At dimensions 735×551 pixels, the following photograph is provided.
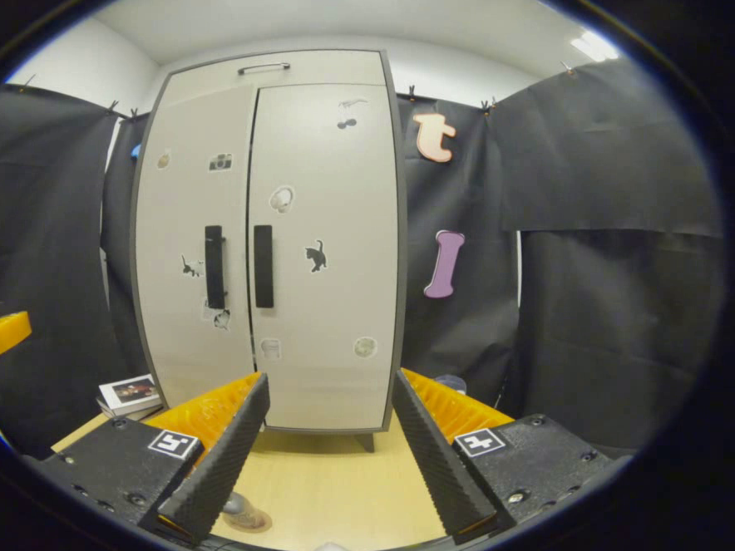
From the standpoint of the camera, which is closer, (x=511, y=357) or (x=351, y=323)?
(x=351, y=323)

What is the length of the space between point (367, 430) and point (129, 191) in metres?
1.40

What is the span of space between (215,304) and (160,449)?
0.43 m

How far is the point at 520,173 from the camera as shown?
92.0 cm

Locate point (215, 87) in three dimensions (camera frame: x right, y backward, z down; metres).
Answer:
(-0.304, -0.366, -0.471)

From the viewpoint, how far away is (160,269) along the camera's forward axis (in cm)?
40.0

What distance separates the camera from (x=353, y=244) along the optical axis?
444mm

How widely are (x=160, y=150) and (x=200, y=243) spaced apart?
25.8 cm

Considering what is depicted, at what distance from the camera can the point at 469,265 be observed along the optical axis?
1092mm

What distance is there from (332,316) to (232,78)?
619 mm

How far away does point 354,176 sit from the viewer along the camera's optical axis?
0.43m

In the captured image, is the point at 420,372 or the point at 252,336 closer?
the point at 252,336

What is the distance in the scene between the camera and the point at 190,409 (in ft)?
0.28

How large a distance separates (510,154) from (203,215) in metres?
1.21

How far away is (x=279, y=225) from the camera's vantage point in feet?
1.37

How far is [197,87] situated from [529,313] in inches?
53.75

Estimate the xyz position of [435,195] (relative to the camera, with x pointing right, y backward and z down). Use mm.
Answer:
(290, -1041, -369)

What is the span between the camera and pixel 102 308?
71.2 cm

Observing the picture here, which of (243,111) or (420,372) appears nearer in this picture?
(243,111)

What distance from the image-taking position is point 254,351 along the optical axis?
44.5cm

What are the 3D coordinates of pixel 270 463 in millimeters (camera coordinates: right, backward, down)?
(-204, -452, 513)
